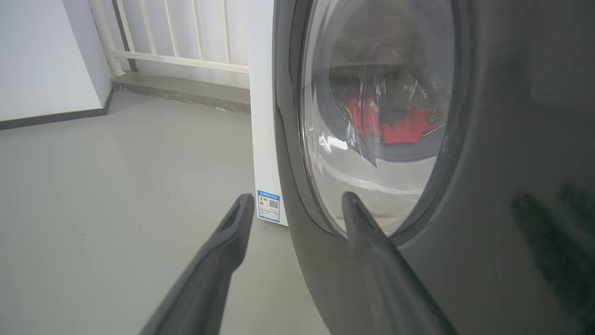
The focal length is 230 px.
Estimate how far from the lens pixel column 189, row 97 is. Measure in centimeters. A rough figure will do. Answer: Approximately 130 centimetres.
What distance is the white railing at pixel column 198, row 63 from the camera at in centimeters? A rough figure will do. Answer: About 123 centimetres from the camera.
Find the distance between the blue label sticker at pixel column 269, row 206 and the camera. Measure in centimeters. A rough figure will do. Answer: 66 centimetres from the camera.
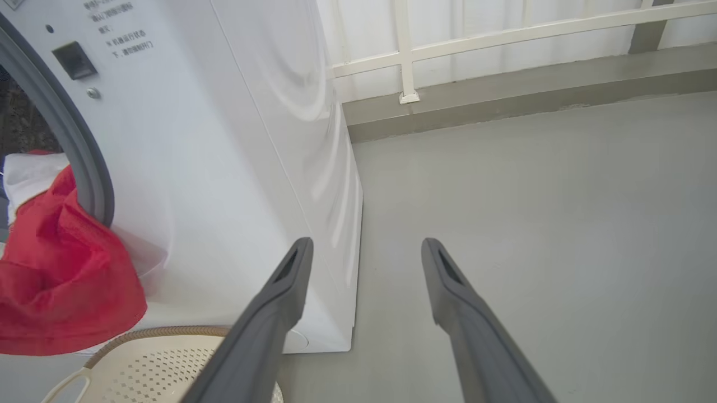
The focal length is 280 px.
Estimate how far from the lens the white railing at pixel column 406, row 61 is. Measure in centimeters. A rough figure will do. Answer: Approximately 91 centimetres.
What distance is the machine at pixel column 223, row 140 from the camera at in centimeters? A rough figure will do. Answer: About 20 centimetres from the camera.
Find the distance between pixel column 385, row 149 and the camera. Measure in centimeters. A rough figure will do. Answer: 90 centimetres from the camera.
